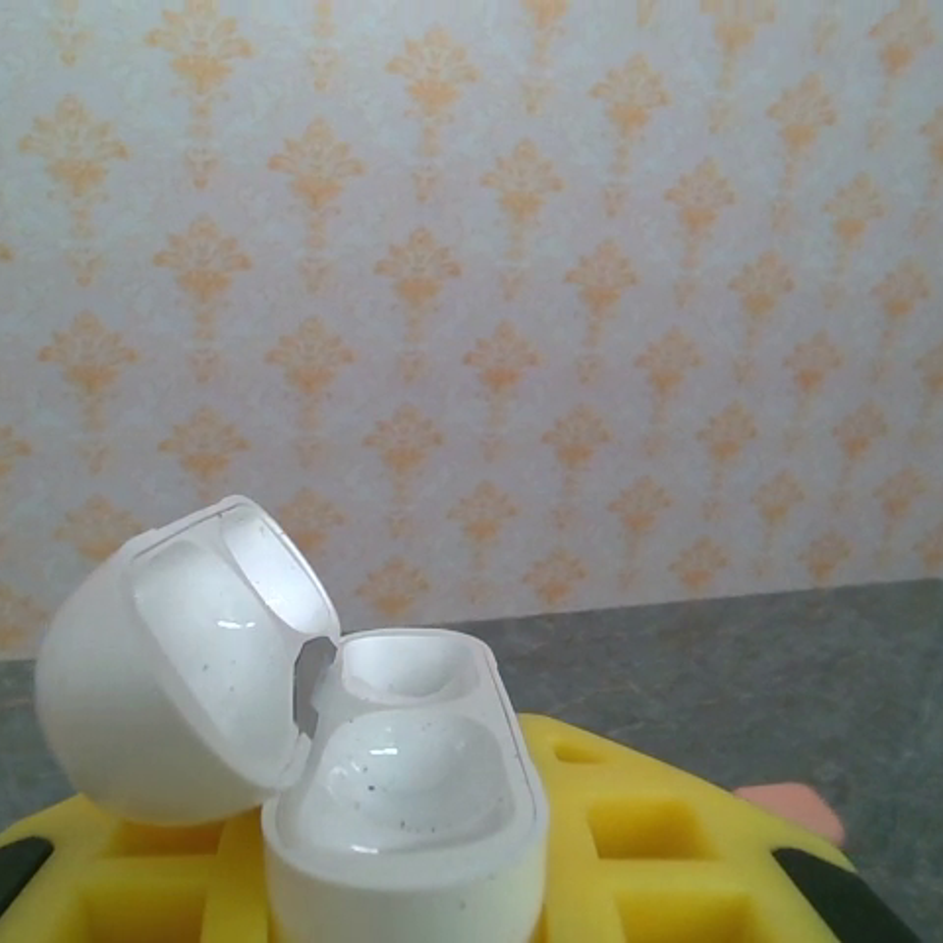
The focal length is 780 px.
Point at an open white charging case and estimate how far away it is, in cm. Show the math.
Location: (368, 786)
Edge pixels: (67, 600), (544, 890)
Size in the image = √((544 - 67)² + (890 - 600)²) = 558 px
Real size ≈ 4.2 cm
Depth = focal length × real size / size in the image = 780 × 4.2 / 558 = 5.9 cm
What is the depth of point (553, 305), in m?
0.568
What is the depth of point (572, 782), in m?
0.073
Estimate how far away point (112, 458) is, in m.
0.523
